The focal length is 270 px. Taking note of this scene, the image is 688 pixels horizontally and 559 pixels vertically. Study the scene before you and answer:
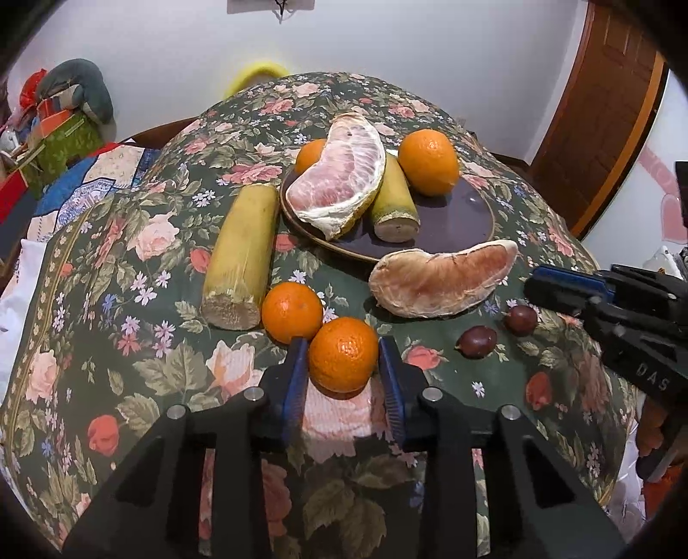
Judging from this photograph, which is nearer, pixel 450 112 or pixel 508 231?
pixel 508 231

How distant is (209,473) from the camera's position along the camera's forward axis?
0.268 feet

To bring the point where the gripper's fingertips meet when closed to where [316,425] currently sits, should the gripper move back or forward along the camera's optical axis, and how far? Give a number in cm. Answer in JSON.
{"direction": "back", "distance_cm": 2.0}

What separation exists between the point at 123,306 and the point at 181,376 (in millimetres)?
65

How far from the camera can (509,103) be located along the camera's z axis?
1.327m

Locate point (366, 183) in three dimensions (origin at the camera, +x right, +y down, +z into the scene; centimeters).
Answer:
(1.5, -6.5, 17.5)

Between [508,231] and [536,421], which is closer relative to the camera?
[536,421]

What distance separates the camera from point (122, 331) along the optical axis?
0.364 ft

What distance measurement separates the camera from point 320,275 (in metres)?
0.175

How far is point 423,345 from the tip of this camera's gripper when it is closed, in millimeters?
51

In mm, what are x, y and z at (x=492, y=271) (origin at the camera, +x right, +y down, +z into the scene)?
(96, -4, 153)

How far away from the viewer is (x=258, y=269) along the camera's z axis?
0.143 metres

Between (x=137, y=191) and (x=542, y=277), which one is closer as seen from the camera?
(x=542, y=277)

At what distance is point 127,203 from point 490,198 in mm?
401

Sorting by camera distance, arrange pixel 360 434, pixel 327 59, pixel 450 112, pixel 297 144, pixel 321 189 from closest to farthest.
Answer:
pixel 360 434
pixel 321 189
pixel 297 144
pixel 327 59
pixel 450 112

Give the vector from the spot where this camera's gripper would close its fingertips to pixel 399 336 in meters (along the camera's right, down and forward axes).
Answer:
(0.033, 0.000, 0.024)

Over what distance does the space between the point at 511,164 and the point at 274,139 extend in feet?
7.463

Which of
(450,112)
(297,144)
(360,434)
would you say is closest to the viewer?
(360,434)

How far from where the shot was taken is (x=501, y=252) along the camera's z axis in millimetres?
147

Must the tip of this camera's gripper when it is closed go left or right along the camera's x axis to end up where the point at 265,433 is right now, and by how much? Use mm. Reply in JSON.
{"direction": "left", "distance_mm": 23}

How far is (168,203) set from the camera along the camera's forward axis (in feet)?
0.614

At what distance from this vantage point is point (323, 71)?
105.6 centimetres

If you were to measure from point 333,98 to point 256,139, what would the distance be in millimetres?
219

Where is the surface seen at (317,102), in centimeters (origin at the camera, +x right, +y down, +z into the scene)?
(-5.0, -31.4, 39.8)

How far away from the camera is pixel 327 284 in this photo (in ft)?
0.564

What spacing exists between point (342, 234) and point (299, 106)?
0.369m

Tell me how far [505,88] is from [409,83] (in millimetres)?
764
